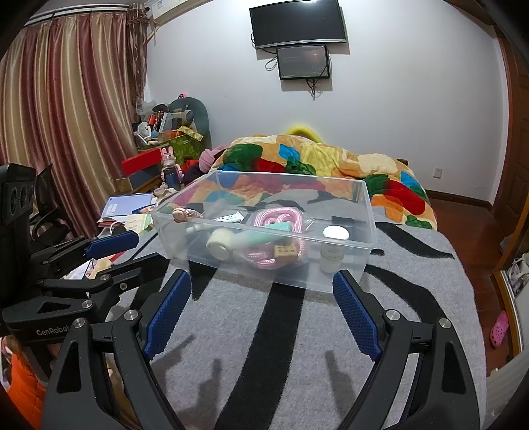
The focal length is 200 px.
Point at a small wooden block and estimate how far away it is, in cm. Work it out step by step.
Position in the image: (283, 254)
Opposite edges: (274, 253), (297, 253)
Apparent size = 297 − 274 = 23 px
Physical size ≈ 2.3 cm
Distance = focal length × physical size ÷ apparent size = 200 × 2.3 ÷ 23 = 20.0 cm
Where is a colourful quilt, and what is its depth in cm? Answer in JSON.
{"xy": [393, 189], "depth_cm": 57.2}
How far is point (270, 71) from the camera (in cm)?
137.9
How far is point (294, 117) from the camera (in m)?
1.56
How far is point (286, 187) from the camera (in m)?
0.32
